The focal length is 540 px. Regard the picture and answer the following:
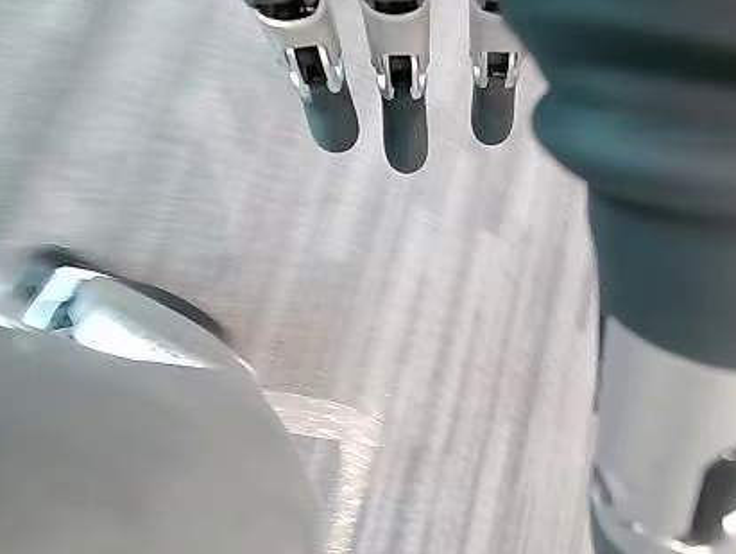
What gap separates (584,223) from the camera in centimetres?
72.3

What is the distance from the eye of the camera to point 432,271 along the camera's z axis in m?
0.623

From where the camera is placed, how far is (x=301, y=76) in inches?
6.18

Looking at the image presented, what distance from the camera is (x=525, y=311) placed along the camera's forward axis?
67.7cm

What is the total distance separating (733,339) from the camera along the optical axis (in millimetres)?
53

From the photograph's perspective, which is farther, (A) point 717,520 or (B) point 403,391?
(B) point 403,391

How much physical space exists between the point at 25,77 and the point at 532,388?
0.620 meters

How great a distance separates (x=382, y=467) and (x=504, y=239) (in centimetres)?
30.2

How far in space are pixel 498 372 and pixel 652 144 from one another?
2.099 feet

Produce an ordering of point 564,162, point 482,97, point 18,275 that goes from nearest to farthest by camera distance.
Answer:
point 564,162
point 482,97
point 18,275

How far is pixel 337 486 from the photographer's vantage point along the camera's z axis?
0.578 m

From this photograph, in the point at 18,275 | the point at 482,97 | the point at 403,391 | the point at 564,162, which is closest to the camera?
the point at 564,162

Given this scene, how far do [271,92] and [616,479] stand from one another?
0.541m

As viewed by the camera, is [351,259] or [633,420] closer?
[633,420]

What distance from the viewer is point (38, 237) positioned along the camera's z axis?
0.488 m

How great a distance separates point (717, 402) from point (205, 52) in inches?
22.13

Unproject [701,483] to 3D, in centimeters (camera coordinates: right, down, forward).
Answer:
(4.2, 2.6, 6.6)

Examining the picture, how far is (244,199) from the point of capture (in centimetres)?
54.3

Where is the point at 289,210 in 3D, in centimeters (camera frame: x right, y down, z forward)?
(-7.8, -6.9, 55.8)

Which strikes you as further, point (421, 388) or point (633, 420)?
point (421, 388)

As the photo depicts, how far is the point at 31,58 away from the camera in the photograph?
1.599ft

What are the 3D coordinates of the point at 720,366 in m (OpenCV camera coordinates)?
(0.038, 0.010, 0.055)
